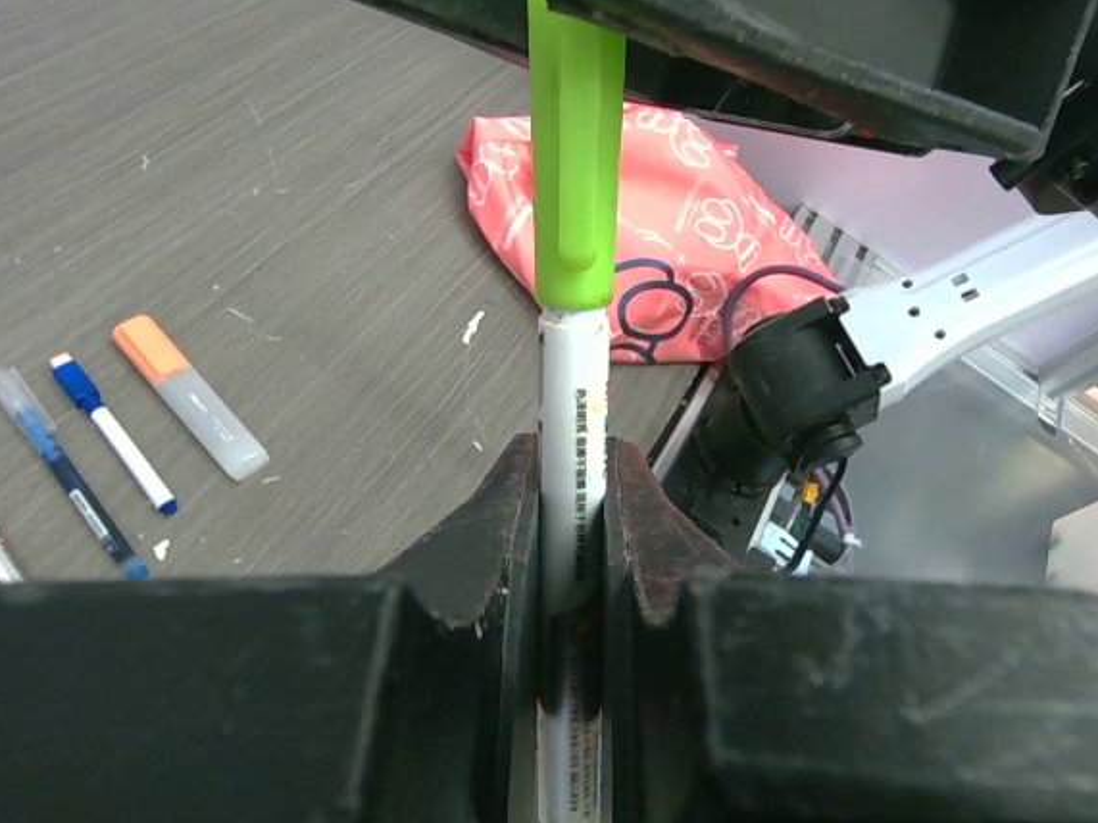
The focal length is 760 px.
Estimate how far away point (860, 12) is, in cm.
8.8
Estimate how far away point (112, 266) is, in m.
0.460
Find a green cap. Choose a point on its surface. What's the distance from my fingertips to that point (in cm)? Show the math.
Where the fingertips would meet: at (565, 454), depth ≈ 14.9 cm
Green cap: at (573, 56), depth ≈ 8.7 cm
Ahead = object depth - fingertip depth = 8.7 - 14.9 = -6.2 cm
Right of the fingertips ≈ 0.2 cm
Down from the fingertips ≈ -5.3 cm
Straight-line distance = sqrt(ahead^2 + right^2 + down^2) = sqrt((-6.2)^2 + 0.2^2 + (-5.3)^2) = 8.2 cm
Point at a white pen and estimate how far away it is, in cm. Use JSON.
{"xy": [79, 385], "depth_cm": 40.6}
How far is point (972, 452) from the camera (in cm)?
63.7
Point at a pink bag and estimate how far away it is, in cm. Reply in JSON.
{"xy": [702, 229], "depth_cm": 57.4}
